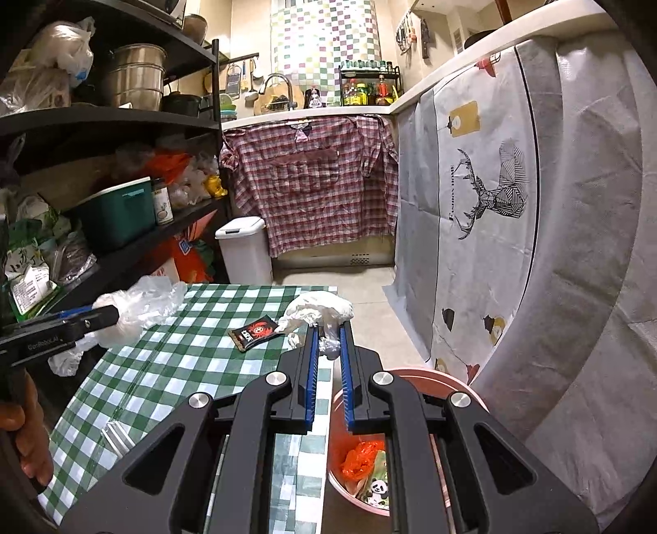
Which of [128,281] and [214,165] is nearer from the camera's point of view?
[128,281]

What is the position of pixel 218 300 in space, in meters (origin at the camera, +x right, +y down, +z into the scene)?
(-0.257, 0.073, 0.551)

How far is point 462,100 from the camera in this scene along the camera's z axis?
0.351 meters

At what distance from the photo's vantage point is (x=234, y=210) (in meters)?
1.187

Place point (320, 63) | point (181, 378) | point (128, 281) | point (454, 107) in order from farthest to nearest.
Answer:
point (320, 63) → point (128, 281) → point (454, 107) → point (181, 378)

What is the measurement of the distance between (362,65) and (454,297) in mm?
1554

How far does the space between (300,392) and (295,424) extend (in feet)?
0.038

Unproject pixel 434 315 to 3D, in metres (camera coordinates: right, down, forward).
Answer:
(0.300, 0.130, 0.658)

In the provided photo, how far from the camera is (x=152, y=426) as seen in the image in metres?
0.239

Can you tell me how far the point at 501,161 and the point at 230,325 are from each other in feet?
1.876

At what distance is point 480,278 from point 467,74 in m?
0.393

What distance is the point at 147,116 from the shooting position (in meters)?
0.486

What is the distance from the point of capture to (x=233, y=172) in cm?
109.8

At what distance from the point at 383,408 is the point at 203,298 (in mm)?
592

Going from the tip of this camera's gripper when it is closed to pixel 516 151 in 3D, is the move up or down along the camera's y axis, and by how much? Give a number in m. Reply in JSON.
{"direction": "up", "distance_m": 0.210}

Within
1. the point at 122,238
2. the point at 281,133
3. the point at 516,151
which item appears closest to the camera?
the point at 516,151

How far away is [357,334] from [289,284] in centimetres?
50.6

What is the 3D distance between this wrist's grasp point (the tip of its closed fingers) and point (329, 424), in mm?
211

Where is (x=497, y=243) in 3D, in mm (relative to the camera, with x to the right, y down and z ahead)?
(289, -44, 361)

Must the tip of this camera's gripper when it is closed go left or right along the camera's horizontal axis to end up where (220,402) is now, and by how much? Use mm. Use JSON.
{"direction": "left", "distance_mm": 34}

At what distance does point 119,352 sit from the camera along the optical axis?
1.213ft

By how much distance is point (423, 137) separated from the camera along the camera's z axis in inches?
24.12

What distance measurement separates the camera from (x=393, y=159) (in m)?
1.024

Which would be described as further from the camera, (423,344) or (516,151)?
(423,344)

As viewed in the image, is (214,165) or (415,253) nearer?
(415,253)

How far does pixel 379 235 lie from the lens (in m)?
1.265

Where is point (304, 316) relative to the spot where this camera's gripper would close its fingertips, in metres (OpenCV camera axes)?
(-0.013, -0.012, 0.002)
